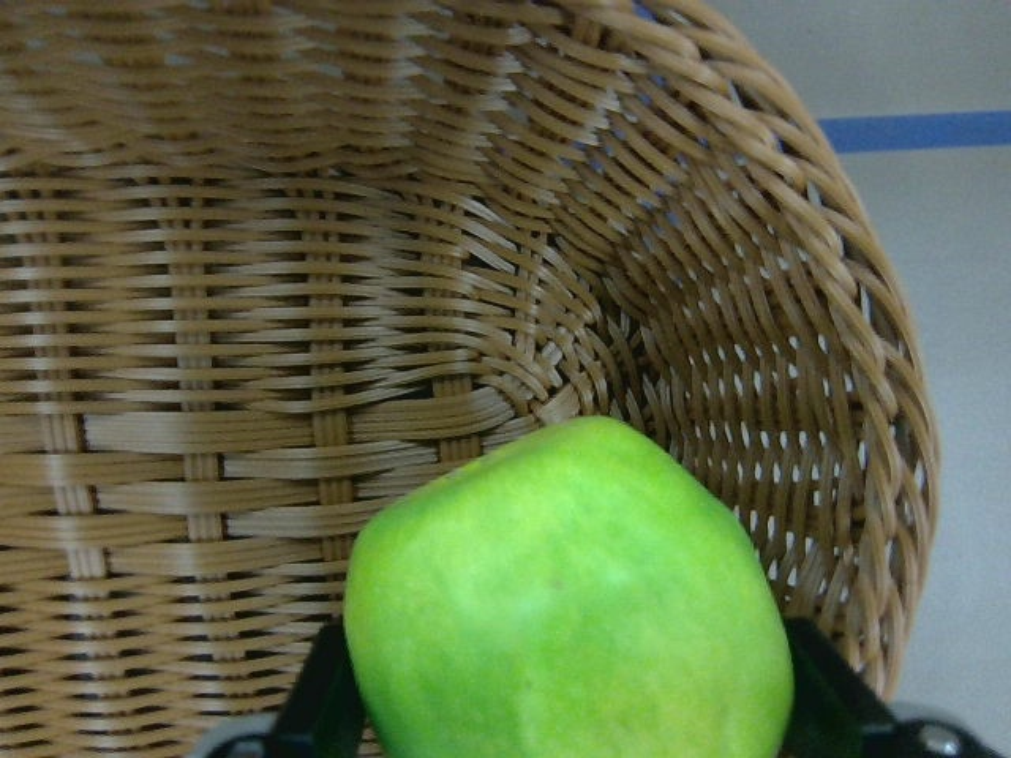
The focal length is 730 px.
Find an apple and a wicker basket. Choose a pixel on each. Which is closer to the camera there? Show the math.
Apple: at (559, 600), depth: about 12.4 cm
Wicker basket: at (327, 248), depth: about 19.1 cm
Depths: 12.4 < 19.1
Answer: apple
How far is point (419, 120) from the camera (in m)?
0.175
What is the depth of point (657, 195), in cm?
17.0
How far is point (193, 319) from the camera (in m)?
0.188
